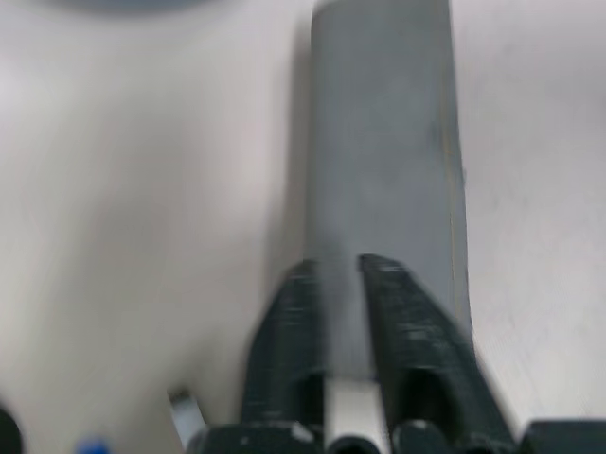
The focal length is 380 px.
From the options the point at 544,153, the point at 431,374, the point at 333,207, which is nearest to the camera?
the point at 431,374

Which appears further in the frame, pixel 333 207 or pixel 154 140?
pixel 154 140

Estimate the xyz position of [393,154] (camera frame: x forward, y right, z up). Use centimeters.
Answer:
(13.6, 3.3, 2.7)

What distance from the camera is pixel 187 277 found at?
0.508 ft

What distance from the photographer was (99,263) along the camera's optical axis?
15.8cm

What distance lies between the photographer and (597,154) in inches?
6.29

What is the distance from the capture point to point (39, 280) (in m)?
0.158

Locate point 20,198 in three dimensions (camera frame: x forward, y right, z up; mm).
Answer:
(168, -129, 14)

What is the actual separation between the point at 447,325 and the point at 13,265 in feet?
0.581

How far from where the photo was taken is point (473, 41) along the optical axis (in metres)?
0.171

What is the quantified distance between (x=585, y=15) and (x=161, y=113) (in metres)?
0.204

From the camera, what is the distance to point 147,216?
16.3 centimetres

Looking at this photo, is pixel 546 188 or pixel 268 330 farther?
pixel 546 188

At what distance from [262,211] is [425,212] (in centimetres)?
6.7

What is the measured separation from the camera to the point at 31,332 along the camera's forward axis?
0.498 ft

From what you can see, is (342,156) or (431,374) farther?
(342,156)

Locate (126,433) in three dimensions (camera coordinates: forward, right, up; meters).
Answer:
(0.138, -0.066, -0.076)

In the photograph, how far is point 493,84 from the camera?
0.547 ft

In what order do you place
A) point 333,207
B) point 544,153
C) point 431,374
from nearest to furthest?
point 431,374 → point 333,207 → point 544,153

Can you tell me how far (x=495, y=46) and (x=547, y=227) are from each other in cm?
8.6

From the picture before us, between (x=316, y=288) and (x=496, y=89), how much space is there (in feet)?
0.463

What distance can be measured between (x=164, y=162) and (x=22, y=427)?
0.118 metres

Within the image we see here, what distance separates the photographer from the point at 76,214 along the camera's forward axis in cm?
16.5
